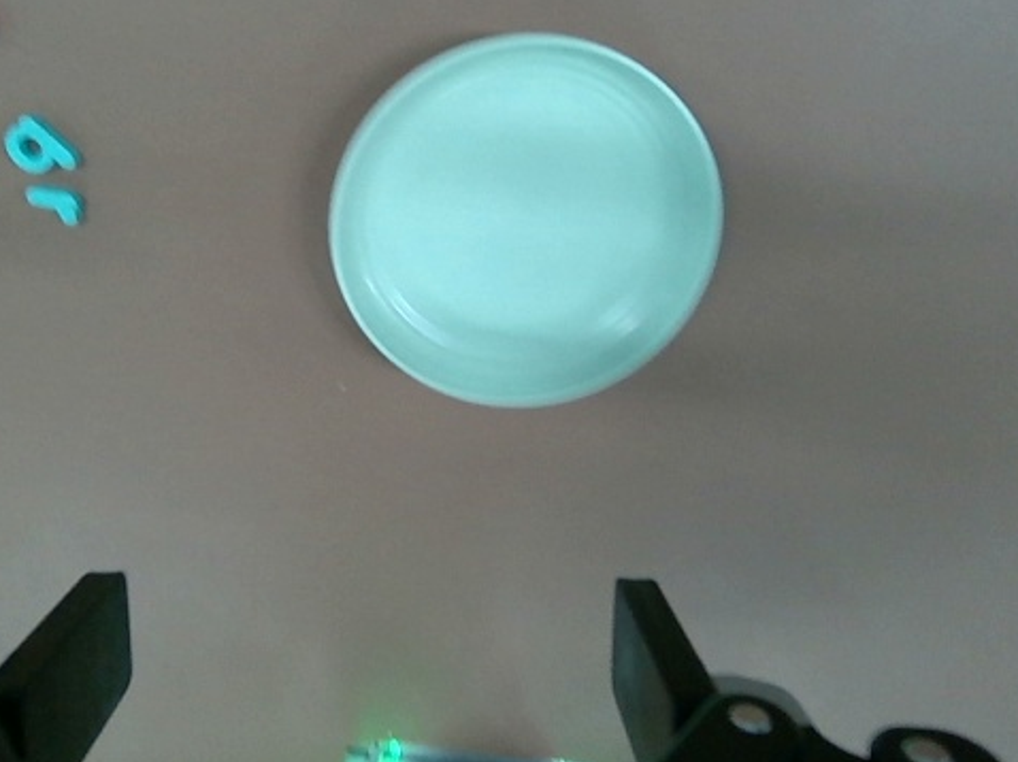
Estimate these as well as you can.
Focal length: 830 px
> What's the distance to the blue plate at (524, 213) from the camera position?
0.437 m
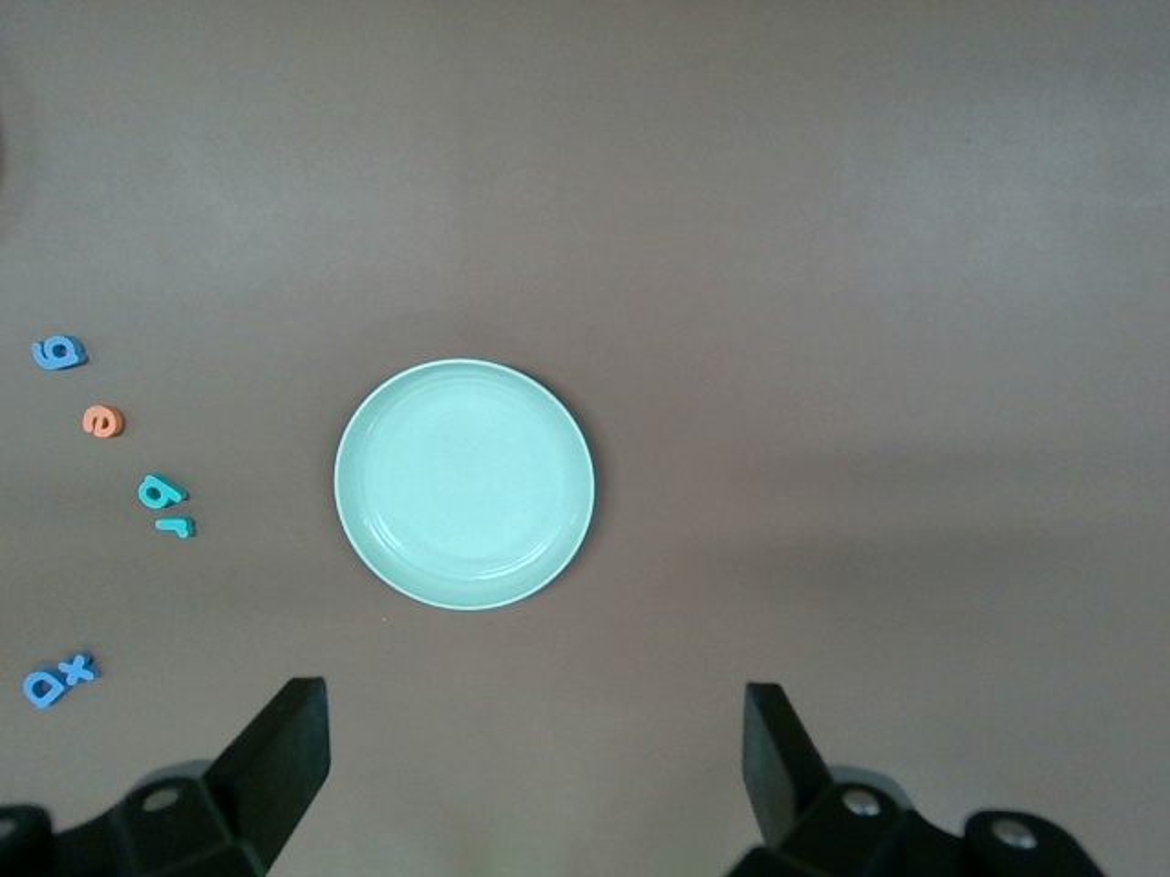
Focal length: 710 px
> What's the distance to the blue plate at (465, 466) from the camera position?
0.559 m
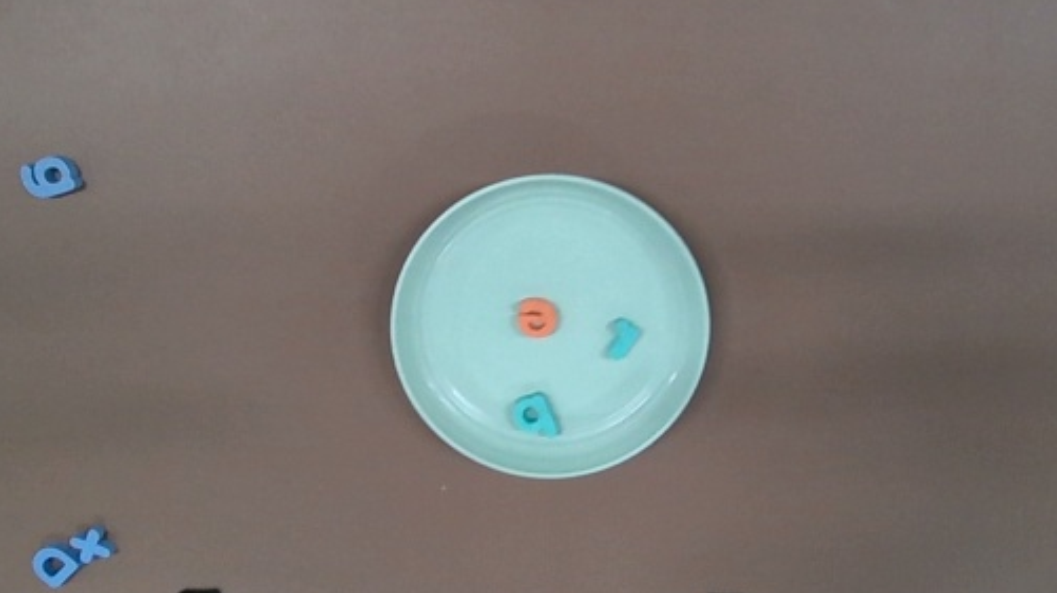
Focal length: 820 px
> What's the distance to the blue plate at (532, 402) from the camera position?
0.541 m
